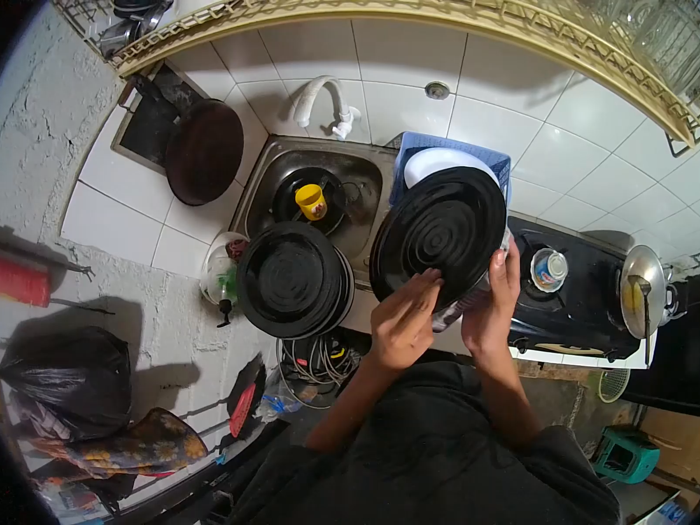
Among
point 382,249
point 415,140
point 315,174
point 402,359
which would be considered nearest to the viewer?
point 402,359

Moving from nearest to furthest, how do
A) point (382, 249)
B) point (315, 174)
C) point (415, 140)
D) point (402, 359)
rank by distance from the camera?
point (402, 359) → point (382, 249) → point (415, 140) → point (315, 174)

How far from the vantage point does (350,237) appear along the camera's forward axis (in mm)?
853

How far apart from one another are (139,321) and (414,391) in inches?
24.58

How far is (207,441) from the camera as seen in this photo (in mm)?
782

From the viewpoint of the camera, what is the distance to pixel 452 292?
33.1 centimetres

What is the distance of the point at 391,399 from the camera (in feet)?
1.390

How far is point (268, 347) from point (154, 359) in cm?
70.1

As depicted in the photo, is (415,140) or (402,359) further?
(415,140)

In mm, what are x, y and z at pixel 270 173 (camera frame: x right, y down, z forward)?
(-265, -288, 826)

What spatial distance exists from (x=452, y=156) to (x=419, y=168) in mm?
97

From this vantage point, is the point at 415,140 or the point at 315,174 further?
the point at 315,174

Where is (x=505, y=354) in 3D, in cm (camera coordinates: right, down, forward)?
(18.2, 11.2, 27.0)

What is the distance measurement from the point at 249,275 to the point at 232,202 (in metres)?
0.312

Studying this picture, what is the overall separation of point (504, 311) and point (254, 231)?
2.681 ft

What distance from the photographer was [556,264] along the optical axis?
56.0 centimetres

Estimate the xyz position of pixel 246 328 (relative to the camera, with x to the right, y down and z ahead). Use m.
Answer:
(-0.419, 0.266, 1.011)

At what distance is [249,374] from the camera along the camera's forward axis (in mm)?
1011

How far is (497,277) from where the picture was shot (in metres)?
0.251

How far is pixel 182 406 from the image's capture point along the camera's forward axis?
634 millimetres

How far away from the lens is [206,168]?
532mm

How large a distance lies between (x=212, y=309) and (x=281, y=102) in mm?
652
